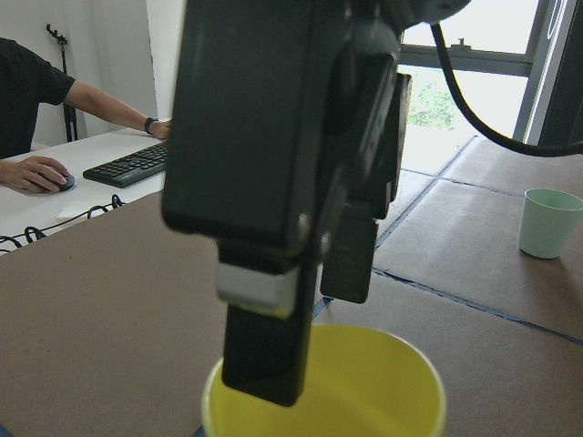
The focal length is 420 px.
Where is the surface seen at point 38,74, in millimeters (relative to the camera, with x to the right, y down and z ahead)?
(-769, -447, 1282)

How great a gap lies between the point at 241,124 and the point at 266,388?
0.315 ft

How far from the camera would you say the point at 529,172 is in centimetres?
92.8

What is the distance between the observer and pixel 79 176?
3.419 feet

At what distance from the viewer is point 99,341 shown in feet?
1.412

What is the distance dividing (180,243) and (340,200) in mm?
513

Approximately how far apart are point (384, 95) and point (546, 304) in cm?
48.5

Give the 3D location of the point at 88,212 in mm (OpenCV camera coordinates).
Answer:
(-374, -15, 781)

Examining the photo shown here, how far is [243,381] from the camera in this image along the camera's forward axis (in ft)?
0.503

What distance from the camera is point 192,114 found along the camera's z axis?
109 millimetres

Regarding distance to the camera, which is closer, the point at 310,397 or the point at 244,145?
the point at 244,145

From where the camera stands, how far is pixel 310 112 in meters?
0.105

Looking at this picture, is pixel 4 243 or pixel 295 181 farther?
pixel 4 243

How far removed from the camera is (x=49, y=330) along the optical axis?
0.441 m

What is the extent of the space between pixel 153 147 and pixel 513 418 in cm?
110.2

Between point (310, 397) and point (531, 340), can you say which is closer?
point (310, 397)

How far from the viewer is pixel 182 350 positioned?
42.4cm

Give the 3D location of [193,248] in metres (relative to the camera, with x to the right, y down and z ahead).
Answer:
(-0.138, 0.039, 0.596)

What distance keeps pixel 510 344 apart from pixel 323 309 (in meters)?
0.200

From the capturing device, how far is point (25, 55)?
4.142 ft

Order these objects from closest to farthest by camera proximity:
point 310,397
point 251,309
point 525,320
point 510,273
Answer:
point 251,309 < point 310,397 < point 525,320 < point 510,273

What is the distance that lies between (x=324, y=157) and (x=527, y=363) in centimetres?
40.7

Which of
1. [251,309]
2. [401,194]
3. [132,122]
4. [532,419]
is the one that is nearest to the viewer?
[251,309]
